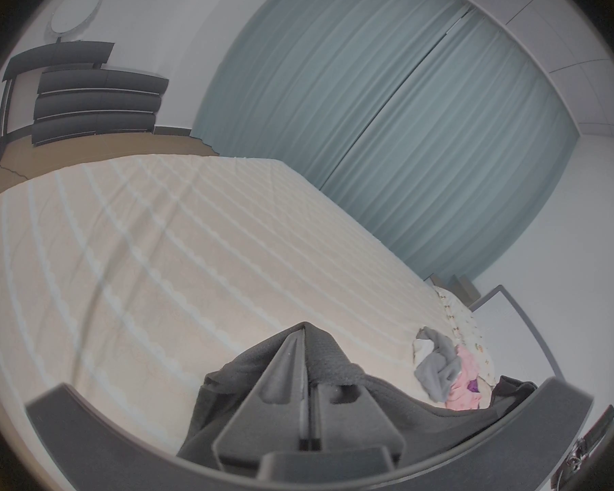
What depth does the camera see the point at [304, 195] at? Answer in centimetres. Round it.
about 89 cm

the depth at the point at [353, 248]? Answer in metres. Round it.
about 0.76 m

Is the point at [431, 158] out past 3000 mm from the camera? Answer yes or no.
no

